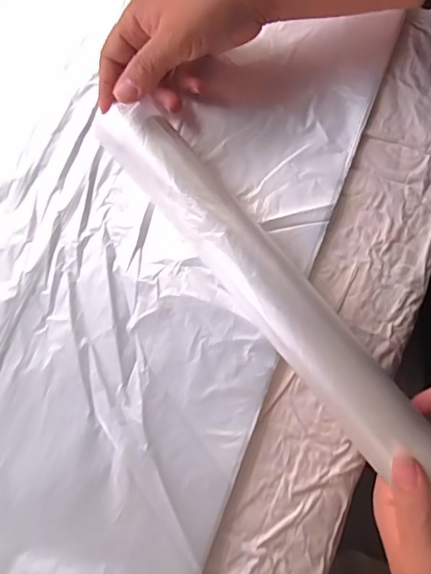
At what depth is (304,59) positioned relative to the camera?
32.1 centimetres

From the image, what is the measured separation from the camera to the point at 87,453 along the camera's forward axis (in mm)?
339

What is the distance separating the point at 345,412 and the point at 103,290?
0.559 ft

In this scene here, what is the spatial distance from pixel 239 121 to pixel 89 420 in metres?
0.216

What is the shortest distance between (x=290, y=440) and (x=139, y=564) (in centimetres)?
10.7

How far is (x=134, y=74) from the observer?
0.274 meters

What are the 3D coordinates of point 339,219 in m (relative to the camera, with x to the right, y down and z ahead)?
(0.086, -0.049, 0.321)

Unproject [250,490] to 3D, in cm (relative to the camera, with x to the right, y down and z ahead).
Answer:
(2.5, 11.6, 32.7)

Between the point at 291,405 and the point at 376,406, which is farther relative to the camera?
the point at 291,405

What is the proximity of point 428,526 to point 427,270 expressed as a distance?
14.3cm

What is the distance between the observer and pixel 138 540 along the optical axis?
330 mm

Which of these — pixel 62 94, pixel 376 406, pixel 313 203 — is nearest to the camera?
pixel 376 406

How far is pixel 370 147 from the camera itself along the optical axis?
1.036 ft

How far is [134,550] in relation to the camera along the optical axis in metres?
0.330

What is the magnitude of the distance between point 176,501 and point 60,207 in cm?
19.8

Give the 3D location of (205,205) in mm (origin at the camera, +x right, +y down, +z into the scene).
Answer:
(-4, -52, 292)

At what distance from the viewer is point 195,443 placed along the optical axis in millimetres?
329

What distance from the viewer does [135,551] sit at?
33.0 centimetres

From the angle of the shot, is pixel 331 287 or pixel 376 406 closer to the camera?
pixel 376 406

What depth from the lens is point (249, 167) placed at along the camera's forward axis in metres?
0.329

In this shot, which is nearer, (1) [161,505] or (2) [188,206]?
(2) [188,206]

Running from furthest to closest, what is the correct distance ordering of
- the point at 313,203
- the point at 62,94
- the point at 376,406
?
the point at 62,94, the point at 313,203, the point at 376,406

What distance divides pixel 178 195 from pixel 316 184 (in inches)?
3.71
